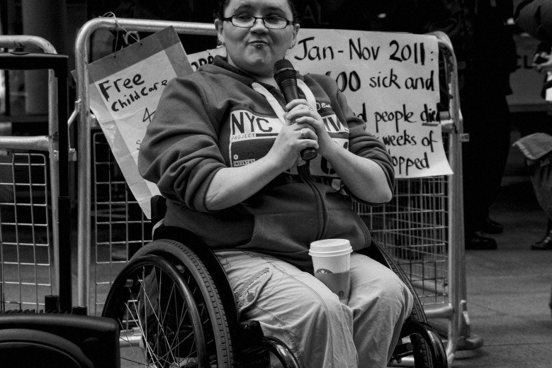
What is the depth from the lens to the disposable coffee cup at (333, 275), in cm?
228.3
